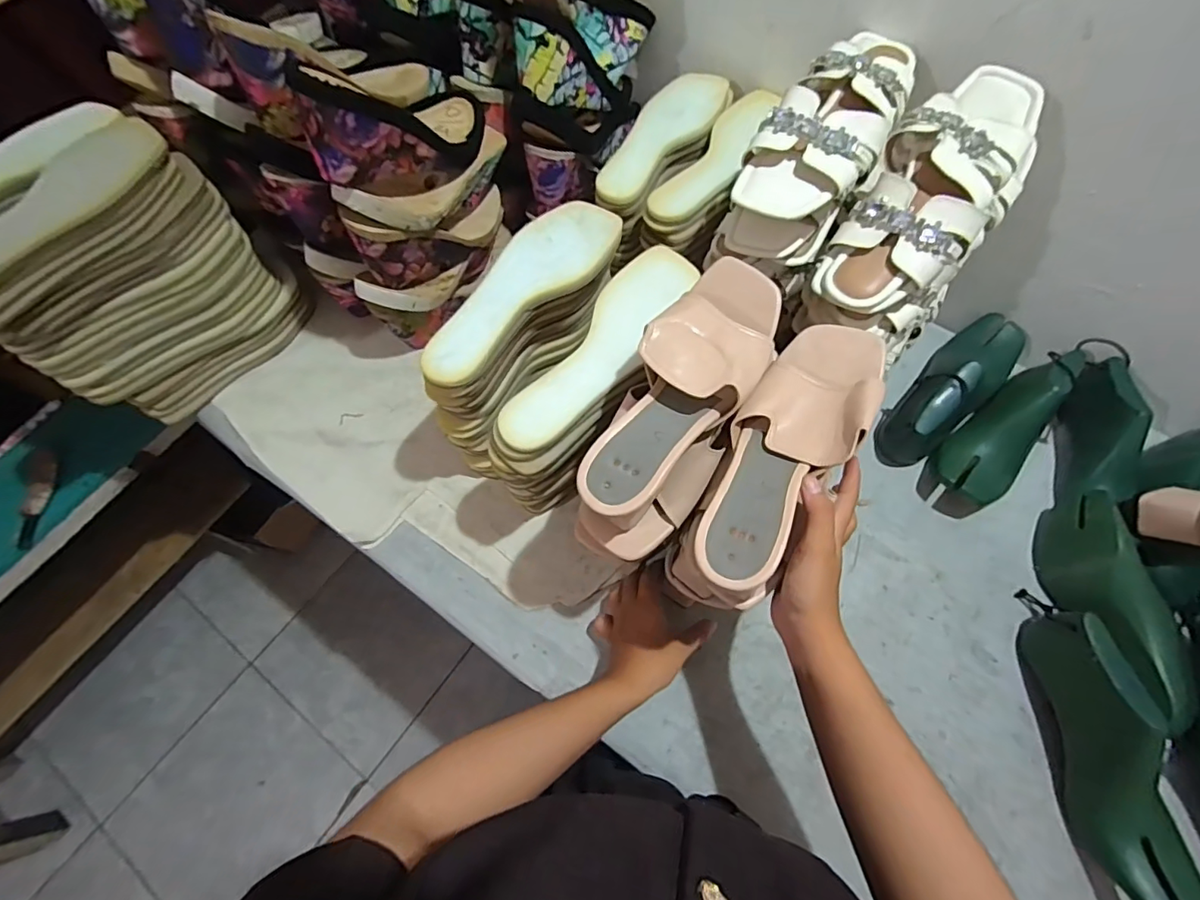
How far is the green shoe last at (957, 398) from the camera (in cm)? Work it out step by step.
Edge pixels: (876, 458), (1018, 325)
Actual size ≈ 23.5 cm
Apparent size = √((1018 − 876)² + (458 − 325)²) = 195 px
Focal length ≈ 520 px
Depth = focal length × actual size ÷ apparent size = 520 × 23.5 ÷ 195 = 62.7 cm
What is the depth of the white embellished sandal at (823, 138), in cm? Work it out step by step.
Edge pixels: (879, 35), (776, 218)
Actual size ≈ 19.3 cm
Apparent size = √((879 − 776)² + (218 − 35)²) = 210 px
Depth = focal length × actual size ÷ apparent size = 520 × 19.3 ÷ 210 = 47.8 cm
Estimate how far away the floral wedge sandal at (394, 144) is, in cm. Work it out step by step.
Edge pixels: (298, 106), (504, 147)
Actual size ≈ 21.3 cm
Apparent size = √((504 − 298)² + (147 − 106)²) = 210 px
Depth = focal length × actual size ÷ apparent size = 520 × 21.3 ÷ 210 = 52.7 cm
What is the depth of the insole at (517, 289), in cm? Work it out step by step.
Edge pixels: (422, 374), (614, 213)
Actual size ≈ 23.5 cm
Apparent size = √((614 − 422)² + (374 − 213)²) = 251 px
Depth = focal length × actual size ÷ apparent size = 520 × 23.5 ÷ 251 = 48.7 cm
